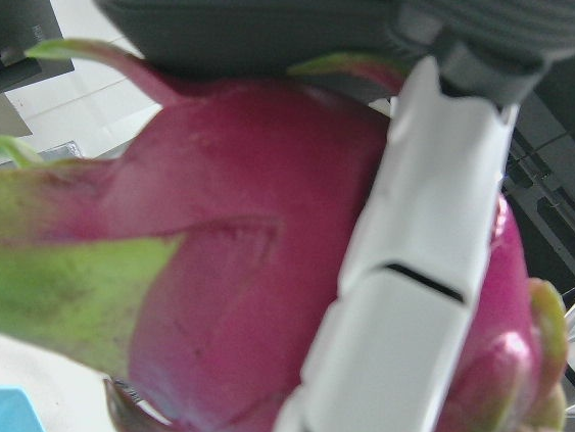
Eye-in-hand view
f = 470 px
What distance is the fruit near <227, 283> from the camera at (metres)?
That's 0.095 m.

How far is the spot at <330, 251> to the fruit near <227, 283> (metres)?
Best guess: 0.022 m.

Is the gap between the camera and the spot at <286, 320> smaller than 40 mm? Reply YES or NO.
NO

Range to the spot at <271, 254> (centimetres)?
That's 9.2 cm.

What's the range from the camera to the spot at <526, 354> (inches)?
Depth: 4.2 in.

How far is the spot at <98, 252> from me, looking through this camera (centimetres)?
About 11.8 cm.

